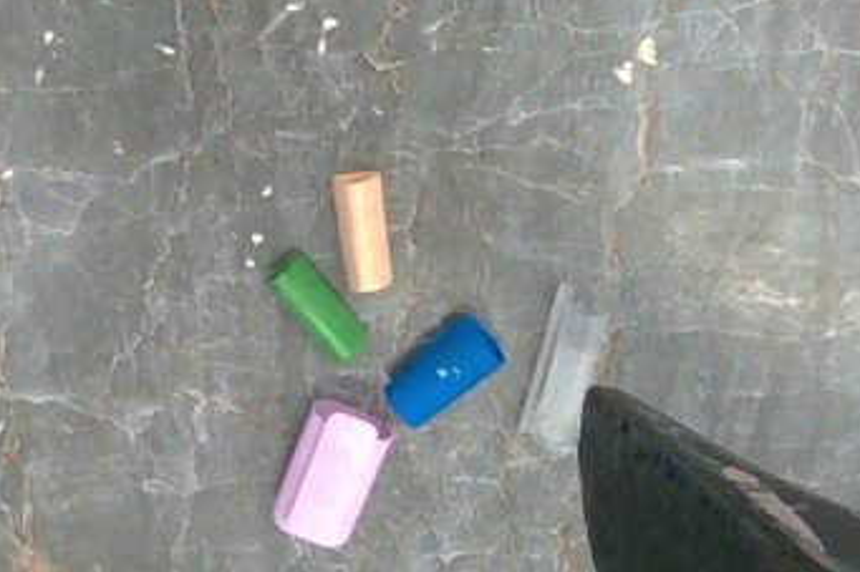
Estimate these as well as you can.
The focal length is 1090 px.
What does the pink highlighter at pixel (339, 449) measure across?
2.4 centimeters.
